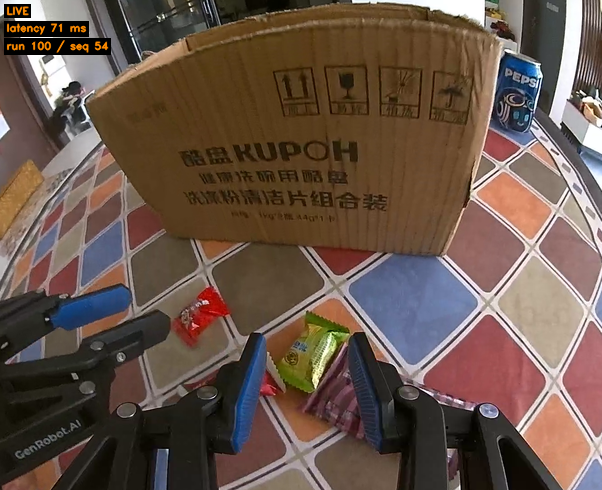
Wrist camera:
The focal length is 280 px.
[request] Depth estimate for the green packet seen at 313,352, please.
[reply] 14.3 cm
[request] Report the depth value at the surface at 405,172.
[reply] 12.8 cm
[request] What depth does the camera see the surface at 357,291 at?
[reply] 17.8 cm
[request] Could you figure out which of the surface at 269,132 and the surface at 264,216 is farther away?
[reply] the surface at 264,216
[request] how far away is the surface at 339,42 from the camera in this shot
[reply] 8.4 cm
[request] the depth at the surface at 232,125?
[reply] 12.8 cm
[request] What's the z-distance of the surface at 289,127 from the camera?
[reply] 12.3 cm
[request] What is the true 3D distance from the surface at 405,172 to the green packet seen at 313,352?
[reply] 10.5 cm
